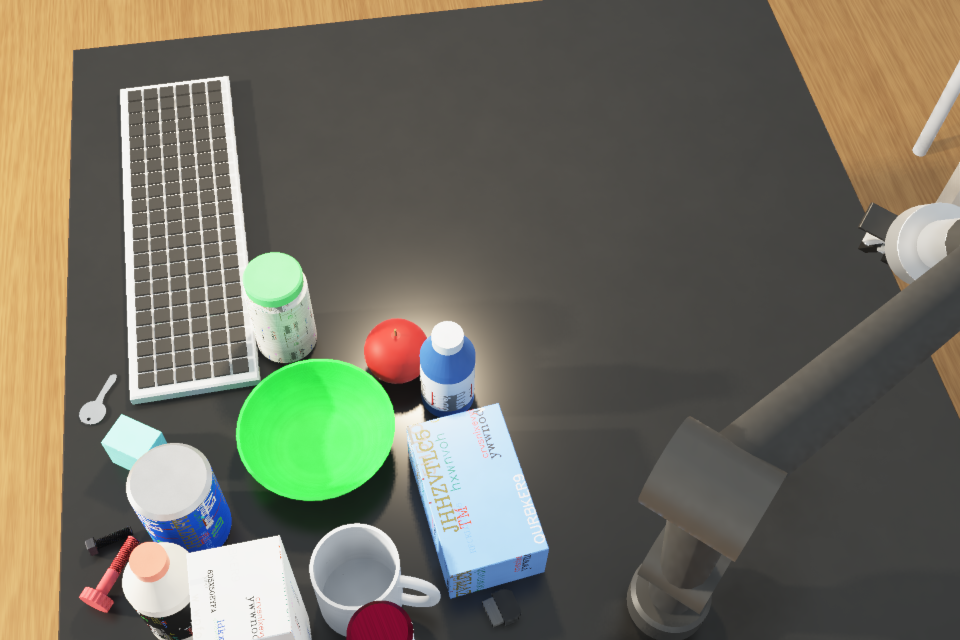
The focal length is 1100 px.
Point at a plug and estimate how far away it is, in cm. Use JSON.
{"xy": [502, 608], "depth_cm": 100.8}
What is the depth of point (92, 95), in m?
1.348
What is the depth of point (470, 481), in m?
1.018
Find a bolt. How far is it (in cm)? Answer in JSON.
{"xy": [109, 579], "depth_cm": 100.4}
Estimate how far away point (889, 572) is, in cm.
104.4
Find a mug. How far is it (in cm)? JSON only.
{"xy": [361, 574], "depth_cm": 102.8}
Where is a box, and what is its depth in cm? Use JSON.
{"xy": [476, 500], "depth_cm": 100.8}
